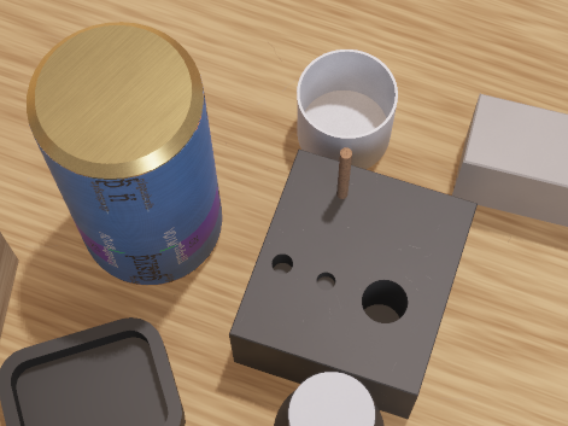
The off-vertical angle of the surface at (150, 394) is 90°.
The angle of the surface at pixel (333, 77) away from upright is 0°.
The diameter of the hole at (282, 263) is 0.9 cm.
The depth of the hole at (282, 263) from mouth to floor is 1.1 cm.
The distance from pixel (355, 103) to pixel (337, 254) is 10.4 cm.
